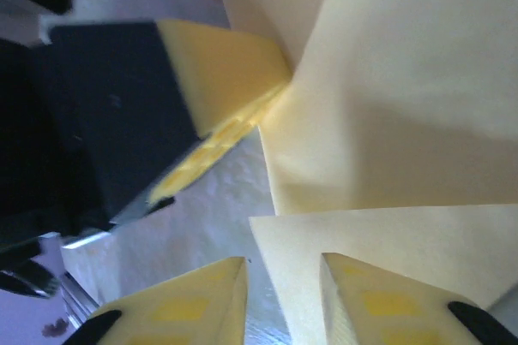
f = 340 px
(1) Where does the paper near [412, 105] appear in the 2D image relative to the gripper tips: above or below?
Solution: above
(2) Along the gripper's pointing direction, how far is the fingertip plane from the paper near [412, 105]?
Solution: 1.6 centimeters
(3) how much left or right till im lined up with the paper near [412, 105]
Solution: right 3.4 centimeters
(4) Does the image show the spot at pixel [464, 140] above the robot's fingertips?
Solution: yes
